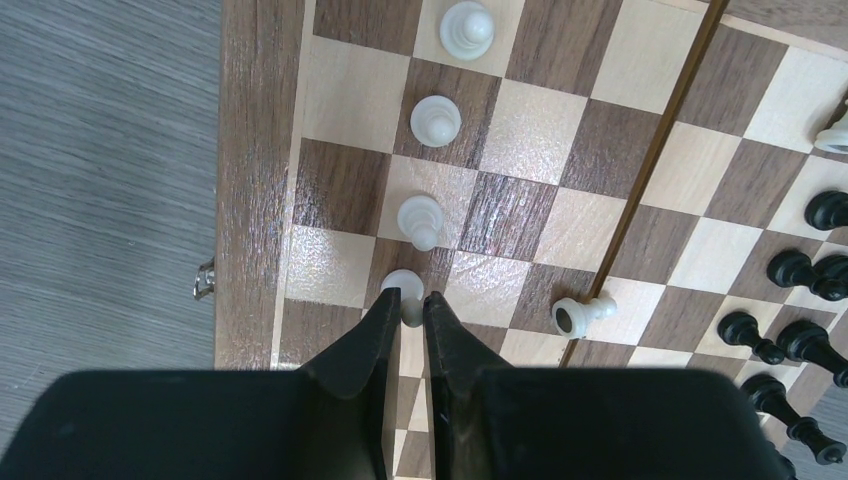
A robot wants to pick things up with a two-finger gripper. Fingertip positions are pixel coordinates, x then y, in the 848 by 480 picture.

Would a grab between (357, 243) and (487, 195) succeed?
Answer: Yes

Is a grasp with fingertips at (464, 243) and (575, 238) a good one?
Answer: No

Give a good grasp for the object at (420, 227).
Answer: [[369, 222], [470, 223]]

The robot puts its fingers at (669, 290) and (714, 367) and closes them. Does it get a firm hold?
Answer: No

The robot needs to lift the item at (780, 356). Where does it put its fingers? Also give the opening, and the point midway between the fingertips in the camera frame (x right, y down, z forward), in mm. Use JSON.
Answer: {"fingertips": [[705, 361], [781, 302]], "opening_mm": 38, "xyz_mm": [139, 37, 184]}

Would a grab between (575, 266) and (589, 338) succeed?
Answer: Yes

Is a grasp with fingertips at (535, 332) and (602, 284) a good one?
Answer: No

